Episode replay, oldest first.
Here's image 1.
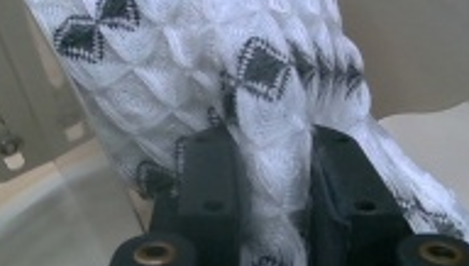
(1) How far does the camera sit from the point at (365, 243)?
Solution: 3.0 inches
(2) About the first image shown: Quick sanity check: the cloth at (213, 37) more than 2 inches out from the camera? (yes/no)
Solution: yes
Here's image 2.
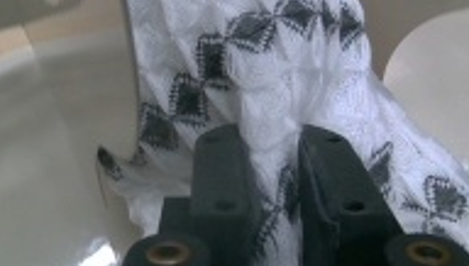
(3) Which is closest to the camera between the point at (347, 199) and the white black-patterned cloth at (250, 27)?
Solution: the point at (347, 199)
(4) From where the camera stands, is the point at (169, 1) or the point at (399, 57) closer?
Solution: the point at (169, 1)
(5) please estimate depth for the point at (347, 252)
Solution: 3.0 inches
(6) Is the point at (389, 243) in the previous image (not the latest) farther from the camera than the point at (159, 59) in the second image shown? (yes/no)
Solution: no
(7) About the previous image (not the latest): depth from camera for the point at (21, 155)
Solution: 8.4 inches
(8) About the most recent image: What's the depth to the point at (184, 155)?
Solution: 4.7 inches
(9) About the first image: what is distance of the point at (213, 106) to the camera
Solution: 4.1 inches
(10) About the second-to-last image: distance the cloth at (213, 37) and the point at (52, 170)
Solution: 6.6 inches
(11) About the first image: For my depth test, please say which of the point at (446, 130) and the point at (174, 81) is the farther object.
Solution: the point at (446, 130)
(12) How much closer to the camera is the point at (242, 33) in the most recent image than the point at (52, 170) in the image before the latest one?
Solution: 5.5 inches
